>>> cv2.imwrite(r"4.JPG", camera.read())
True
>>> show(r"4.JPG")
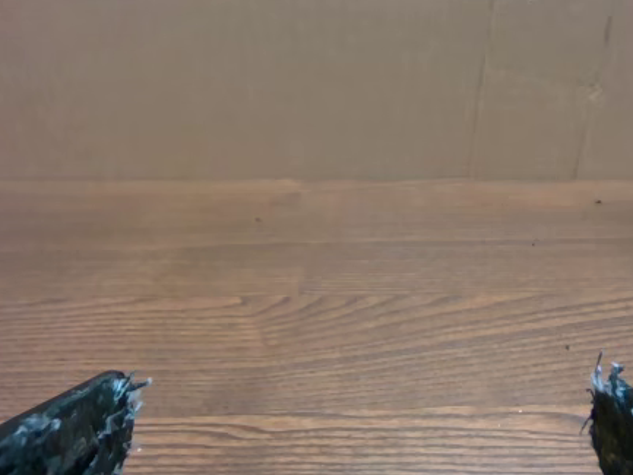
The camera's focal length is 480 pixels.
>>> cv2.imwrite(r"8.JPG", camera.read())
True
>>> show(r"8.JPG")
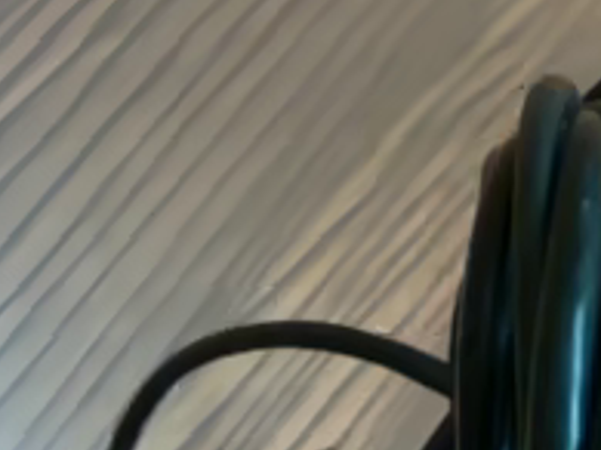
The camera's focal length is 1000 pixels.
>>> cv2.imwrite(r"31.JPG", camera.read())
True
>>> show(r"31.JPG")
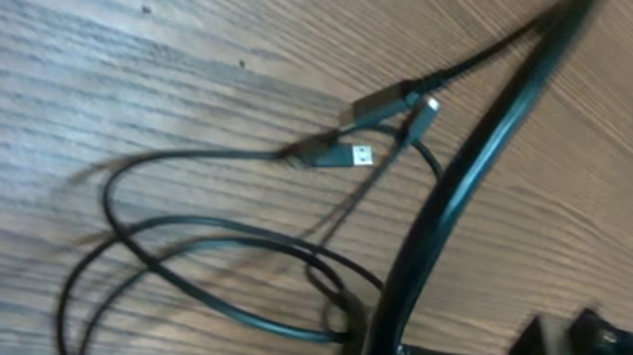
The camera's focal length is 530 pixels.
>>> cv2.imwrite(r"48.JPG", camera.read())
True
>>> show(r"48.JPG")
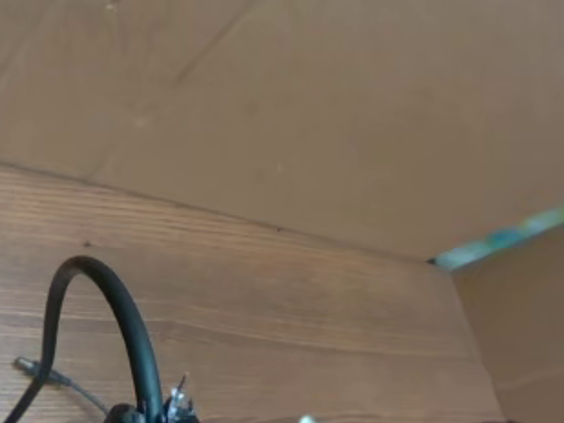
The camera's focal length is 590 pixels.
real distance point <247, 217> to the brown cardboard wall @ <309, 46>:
0.31 m.
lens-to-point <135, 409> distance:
0.09 m.
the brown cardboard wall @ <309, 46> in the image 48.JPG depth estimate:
0.54 m.
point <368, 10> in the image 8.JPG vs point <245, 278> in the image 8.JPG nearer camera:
Point <245, 278> in the image 8.JPG.
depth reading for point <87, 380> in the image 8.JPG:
0.28 m.
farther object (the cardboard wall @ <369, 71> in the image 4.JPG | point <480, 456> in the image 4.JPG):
The cardboard wall @ <369, 71> in the image 4.JPG.
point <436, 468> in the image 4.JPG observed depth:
0.26 m.
